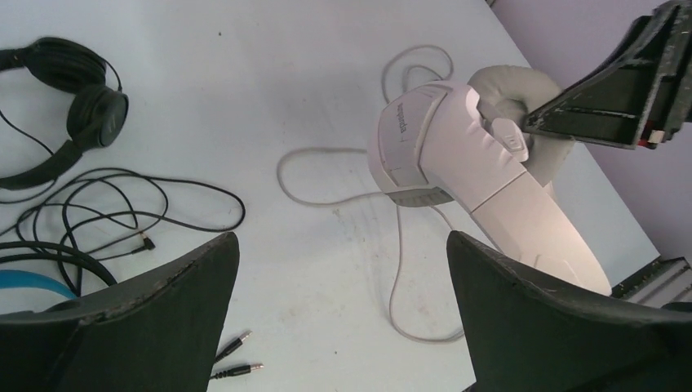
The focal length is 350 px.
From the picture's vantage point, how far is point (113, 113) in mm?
384

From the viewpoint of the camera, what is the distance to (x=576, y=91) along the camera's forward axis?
10.78 inches

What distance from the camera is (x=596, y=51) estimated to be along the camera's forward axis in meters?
0.721

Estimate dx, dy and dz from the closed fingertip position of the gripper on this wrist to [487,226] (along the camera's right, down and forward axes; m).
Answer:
(0.079, -0.001, 0.043)

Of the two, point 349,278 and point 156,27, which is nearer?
point 349,278

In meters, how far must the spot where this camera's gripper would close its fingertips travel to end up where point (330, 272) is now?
0.299

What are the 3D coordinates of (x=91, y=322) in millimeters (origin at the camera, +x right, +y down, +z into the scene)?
(-45, 22, 61)

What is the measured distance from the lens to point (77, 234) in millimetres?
361

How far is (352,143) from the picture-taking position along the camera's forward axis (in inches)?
21.09

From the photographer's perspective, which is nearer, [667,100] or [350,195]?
[667,100]

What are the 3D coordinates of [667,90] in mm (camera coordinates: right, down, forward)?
(229, -76, 249)

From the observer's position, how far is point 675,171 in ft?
2.158

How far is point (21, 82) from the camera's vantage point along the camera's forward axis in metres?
0.407

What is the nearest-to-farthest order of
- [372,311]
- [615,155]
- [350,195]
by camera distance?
[372,311], [350,195], [615,155]

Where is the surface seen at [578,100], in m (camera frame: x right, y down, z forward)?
(0.182, -0.076, 0.274)

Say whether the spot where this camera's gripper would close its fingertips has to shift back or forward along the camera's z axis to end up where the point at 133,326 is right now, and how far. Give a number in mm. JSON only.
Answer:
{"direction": "back", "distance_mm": 76}

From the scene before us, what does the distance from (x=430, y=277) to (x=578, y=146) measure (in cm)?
50.2

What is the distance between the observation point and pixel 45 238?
0.351 metres

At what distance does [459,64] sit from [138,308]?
0.752m

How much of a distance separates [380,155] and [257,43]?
40.8 centimetres

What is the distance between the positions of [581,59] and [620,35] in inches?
3.06

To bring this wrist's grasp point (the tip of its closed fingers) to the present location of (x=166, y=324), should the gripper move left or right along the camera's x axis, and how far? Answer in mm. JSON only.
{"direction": "left", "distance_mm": 43}

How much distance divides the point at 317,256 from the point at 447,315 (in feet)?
0.633

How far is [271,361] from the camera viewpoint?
1.229 feet

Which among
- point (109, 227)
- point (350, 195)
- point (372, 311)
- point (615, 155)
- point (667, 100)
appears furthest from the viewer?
point (615, 155)

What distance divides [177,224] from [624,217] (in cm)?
79.6

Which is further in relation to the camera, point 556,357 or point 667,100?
point 667,100
